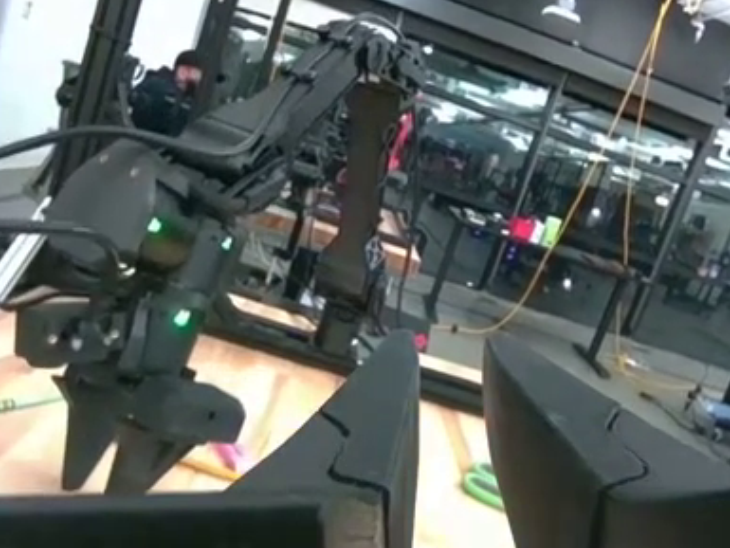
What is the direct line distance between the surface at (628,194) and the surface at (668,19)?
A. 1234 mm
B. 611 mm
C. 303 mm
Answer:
A. 1234 mm
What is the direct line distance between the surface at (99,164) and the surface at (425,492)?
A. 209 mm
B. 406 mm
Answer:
B. 406 mm
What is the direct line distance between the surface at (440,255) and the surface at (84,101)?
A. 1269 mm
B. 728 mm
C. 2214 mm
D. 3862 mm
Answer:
D. 3862 mm
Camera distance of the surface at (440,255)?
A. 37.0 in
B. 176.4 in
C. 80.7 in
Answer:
B. 176.4 in
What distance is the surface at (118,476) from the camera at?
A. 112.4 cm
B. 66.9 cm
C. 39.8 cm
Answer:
C. 39.8 cm
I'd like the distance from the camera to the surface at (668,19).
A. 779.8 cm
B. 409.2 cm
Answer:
B. 409.2 cm
